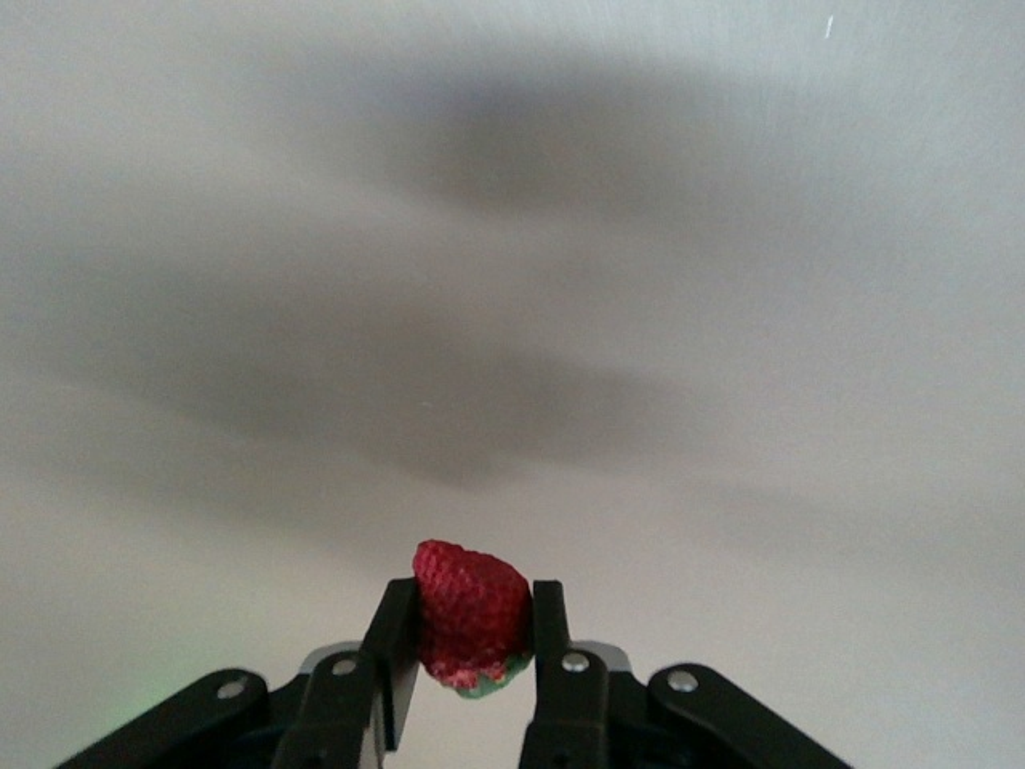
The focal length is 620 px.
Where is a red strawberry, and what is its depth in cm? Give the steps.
Pixel: (474, 599)
Endpoints: (472, 551), (472, 696)
Size in the image = 696 - 551 = 145 px
Actual size: about 3.3 cm
Depth = focal length * actual size / size in the image = 620 * 3.3 / 145 = 14.1 cm
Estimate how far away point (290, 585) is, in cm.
29.6
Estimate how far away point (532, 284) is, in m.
0.208
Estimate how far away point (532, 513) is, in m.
0.255
